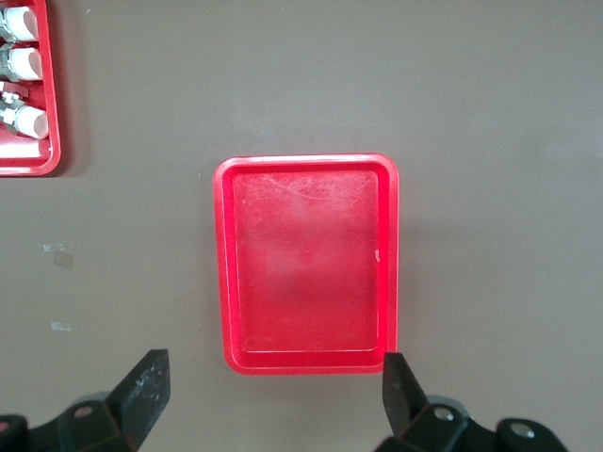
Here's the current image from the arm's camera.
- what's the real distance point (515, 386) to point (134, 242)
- 0.656 m.
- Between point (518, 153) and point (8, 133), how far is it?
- 0.760 m.
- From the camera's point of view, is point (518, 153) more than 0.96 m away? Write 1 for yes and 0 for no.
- 0
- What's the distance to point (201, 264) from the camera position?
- 0.571 m.
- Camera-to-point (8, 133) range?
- 0.540 m.
